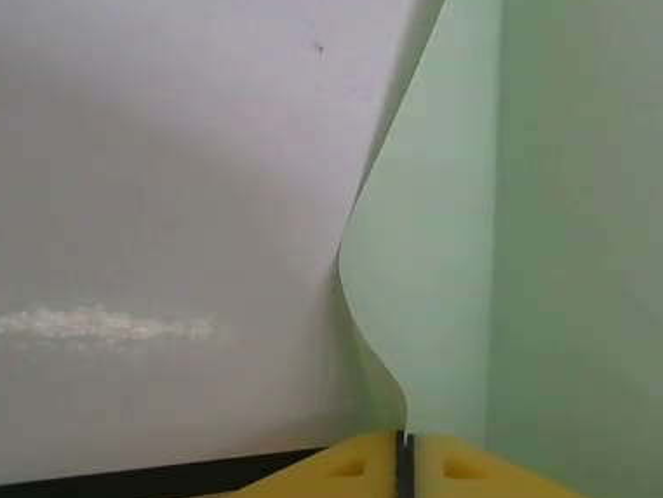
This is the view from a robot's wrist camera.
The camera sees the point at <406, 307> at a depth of 10.9 cm.
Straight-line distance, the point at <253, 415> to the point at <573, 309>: 6.1 cm.
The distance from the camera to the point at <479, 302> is 12.2 cm.
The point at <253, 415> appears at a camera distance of 9.0 cm.
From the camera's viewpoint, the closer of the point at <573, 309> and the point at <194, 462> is the point at <194, 462>.
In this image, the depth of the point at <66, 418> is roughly 7.4 cm.
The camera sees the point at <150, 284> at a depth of 8.0 cm.
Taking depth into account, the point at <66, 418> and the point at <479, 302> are 7.2 cm apart.
